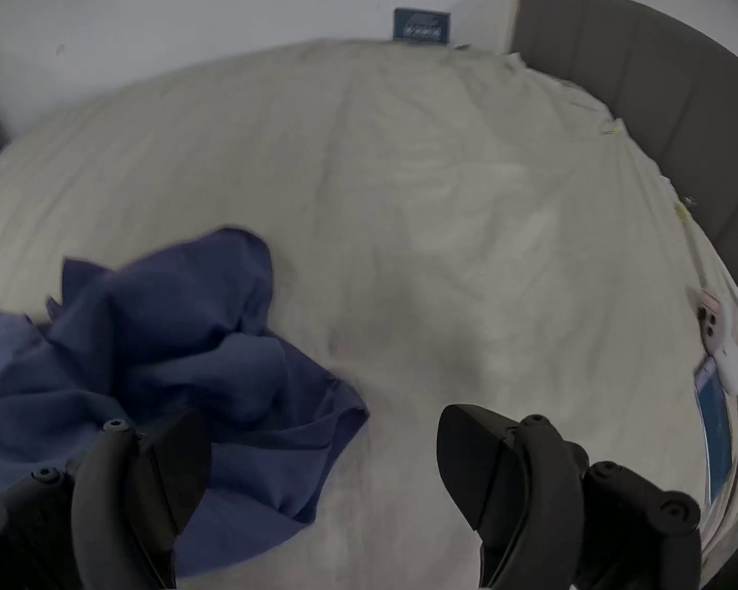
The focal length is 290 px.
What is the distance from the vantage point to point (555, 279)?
0.674ft

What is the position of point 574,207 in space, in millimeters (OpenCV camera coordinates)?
(211, -82, 245)

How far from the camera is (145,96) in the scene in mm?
427

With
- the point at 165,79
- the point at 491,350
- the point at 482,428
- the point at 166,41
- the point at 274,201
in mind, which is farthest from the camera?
the point at 166,41

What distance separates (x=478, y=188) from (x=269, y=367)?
23.3 cm

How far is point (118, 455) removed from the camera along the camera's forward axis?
0.037 m

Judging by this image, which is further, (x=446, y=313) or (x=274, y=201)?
(x=274, y=201)

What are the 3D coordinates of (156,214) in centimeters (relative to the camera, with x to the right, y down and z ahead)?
(-19.9, -7.5, 22.1)

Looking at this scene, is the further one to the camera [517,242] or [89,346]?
[517,242]

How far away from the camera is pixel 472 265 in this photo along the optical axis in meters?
0.209

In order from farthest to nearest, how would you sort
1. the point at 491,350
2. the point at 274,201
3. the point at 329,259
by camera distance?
1. the point at 274,201
2. the point at 329,259
3. the point at 491,350

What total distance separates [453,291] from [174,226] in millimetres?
234

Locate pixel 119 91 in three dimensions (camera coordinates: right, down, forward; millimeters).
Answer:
(-723, -606, 506)

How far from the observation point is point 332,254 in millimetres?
208

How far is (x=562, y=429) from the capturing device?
153 mm

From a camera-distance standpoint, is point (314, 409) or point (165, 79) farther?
point (165, 79)

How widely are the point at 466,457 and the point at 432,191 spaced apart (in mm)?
221

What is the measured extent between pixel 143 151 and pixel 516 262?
1.471 feet

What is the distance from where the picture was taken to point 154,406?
10.7 centimetres

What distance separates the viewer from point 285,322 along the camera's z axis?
0.180 meters

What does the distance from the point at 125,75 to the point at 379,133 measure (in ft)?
3.490

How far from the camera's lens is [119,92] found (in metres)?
0.494

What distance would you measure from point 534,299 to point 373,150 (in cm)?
20.3
